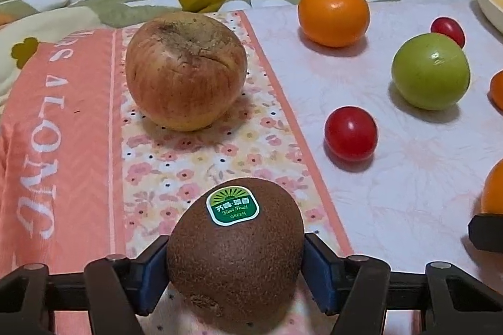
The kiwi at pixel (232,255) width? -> Approx. 4.8 cm
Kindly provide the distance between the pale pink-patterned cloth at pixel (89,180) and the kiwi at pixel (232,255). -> Approx. 11.9 cm
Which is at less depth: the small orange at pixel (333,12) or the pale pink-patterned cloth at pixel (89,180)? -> The pale pink-patterned cloth
